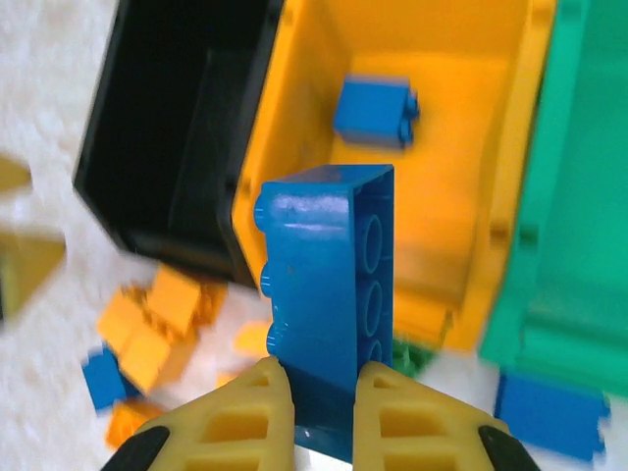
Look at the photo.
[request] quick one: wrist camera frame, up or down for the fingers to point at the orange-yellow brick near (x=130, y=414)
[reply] Down, as the camera sees it.
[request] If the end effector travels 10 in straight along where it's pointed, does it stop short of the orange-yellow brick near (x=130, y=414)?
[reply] No.
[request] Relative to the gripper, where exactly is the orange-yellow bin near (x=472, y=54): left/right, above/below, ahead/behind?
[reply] The orange-yellow bin is 4 in right, 3 in up and 7 in forward.
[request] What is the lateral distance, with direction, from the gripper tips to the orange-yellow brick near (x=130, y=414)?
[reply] Roughly 5 in left for the orange-yellow brick near (x=130, y=414).
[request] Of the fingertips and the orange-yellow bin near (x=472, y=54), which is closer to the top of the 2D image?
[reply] The orange-yellow bin near (x=472, y=54) is closer to the top edge than the fingertips.
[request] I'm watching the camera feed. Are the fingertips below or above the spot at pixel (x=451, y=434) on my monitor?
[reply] The fingertips appear above the spot at pixel (x=451, y=434) in the image.
